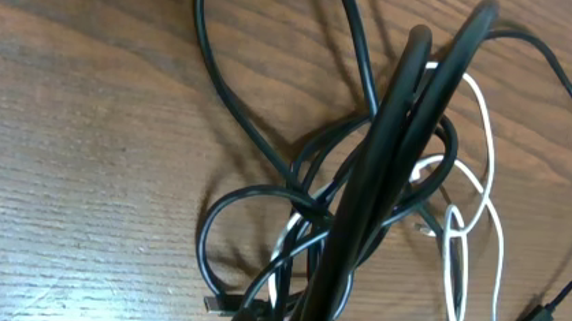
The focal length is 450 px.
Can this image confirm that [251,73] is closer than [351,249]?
No

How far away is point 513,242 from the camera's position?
1.045 feet

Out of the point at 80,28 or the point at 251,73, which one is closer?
the point at 80,28

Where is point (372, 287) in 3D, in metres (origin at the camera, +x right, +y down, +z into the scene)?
(0.053, 0.078, 0.269)

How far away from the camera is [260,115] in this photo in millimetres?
224

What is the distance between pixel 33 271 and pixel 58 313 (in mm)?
23

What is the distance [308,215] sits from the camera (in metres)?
0.215

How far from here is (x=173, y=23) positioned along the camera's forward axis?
0.201m

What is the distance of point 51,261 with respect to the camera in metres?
0.191

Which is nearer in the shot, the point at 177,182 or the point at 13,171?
the point at 13,171

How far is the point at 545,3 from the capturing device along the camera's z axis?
0.300m

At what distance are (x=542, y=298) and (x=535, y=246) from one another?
0.048 meters

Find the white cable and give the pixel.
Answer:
[476,272]

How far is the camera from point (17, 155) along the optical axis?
0.181 meters

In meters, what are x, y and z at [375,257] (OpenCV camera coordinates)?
(0.054, 0.059, 0.266)

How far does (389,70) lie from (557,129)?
6.21 inches

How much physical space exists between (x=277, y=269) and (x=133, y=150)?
0.087 metres

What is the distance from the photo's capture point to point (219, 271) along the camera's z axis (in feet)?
0.738
